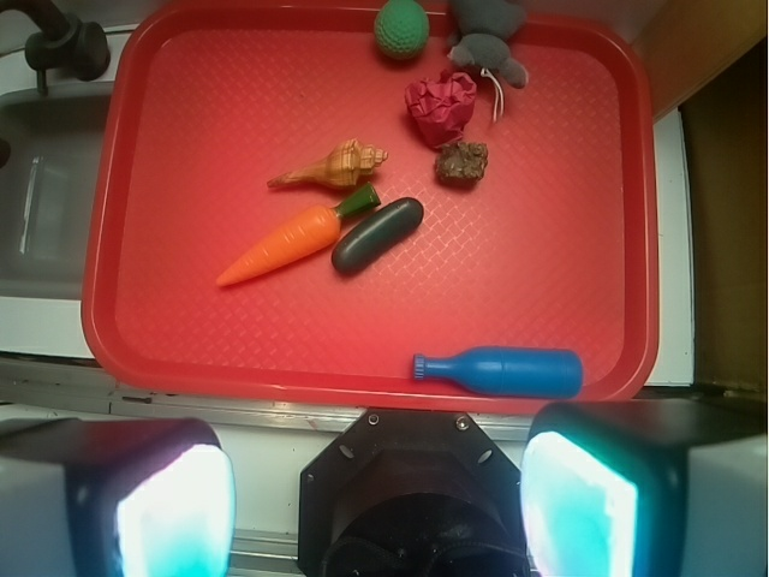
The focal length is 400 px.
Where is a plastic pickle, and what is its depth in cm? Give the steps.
Pixel: (379, 236)
Endpoints: (334, 266), (420, 202)
Size in pixels = √((420 - 334)² + (266 - 202)²) = 107 px
Physical size ≈ 7.3 cm
Distance = focal length × physical size / size in pixels = 400 × 7.3 / 107 = 27.3 cm
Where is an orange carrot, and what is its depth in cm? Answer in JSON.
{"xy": [290, 244], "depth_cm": 26.6}
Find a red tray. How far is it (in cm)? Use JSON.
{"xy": [625, 216], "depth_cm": 28.6}
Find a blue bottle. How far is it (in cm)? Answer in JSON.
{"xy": [505, 372], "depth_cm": 25.5}
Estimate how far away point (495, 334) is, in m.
0.280
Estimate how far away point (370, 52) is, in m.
0.302
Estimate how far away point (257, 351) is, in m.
0.281
